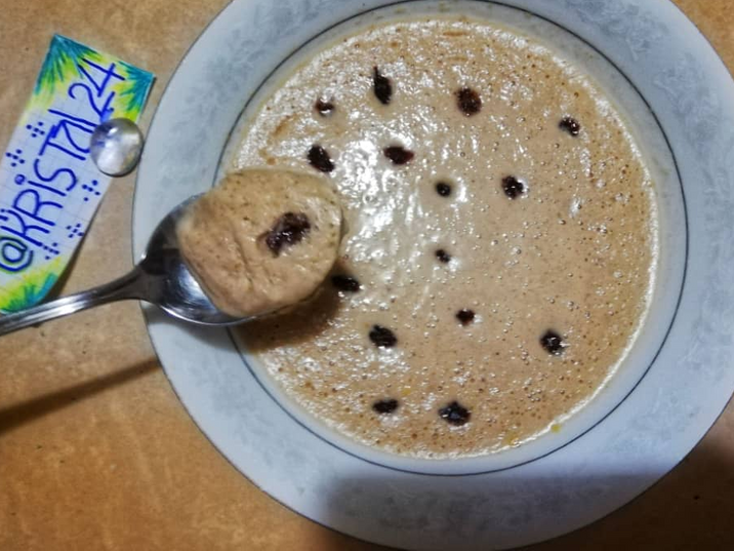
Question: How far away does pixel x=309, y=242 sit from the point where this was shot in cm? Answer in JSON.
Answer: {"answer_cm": 27.9}

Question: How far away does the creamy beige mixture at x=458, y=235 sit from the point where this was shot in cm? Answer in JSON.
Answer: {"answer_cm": 31.0}

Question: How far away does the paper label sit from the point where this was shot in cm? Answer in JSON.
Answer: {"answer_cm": 32.4}

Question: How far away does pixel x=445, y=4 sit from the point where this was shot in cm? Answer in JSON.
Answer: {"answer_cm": 30.5}

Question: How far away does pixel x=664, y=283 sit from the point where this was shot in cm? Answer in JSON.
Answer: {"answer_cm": 30.7}

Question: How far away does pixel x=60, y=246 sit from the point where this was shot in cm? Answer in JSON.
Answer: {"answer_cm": 32.2}

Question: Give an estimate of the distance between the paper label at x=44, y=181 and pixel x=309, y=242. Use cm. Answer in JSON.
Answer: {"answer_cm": 10.9}

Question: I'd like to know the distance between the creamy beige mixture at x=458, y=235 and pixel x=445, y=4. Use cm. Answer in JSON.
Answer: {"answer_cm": 7.8}

